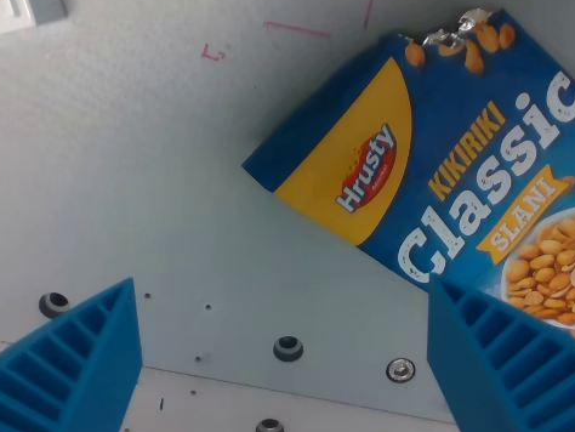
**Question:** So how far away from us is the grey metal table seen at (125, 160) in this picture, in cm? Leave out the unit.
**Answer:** 46.8

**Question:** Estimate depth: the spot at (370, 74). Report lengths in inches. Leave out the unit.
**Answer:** 16.0

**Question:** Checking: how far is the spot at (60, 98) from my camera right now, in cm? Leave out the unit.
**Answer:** 45.1

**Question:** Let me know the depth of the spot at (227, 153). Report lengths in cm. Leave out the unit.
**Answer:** 46.7

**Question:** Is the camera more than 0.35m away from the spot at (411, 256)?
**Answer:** Yes.

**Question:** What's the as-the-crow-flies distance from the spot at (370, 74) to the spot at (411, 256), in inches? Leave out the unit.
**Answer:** 4.7

